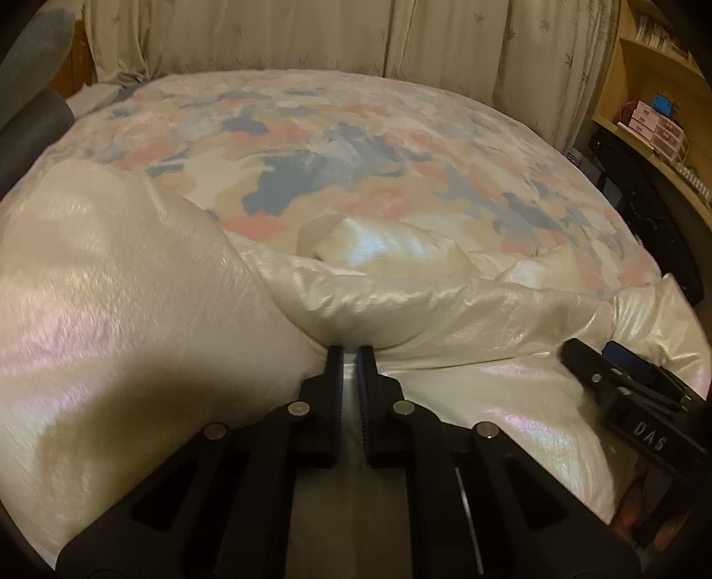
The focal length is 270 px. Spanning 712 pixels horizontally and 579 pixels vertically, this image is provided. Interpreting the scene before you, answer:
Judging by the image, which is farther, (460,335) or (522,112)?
(522,112)

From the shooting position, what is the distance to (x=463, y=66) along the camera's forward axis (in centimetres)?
91.1

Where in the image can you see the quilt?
(337,178)

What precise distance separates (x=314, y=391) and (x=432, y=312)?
0.063 m

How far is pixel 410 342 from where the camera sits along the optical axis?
122 mm

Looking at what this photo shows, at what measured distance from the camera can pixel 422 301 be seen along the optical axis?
116 mm

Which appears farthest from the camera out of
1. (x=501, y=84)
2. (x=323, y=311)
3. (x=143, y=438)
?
(x=501, y=84)

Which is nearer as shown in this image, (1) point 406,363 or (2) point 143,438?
(2) point 143,438

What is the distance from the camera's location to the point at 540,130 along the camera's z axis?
95.1 cm

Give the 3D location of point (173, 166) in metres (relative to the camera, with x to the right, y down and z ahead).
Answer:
(-0.224, -0.145, 0.262)

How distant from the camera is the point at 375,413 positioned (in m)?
0.076

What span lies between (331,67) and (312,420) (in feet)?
4.436

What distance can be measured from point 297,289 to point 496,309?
0.097 meters

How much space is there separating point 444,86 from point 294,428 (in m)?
1.437

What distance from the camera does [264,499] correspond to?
0.042m

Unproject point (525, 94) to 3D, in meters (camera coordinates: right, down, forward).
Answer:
(0.829, -0.916, 0.885)

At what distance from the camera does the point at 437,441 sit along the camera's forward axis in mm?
60

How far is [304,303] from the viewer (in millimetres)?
111
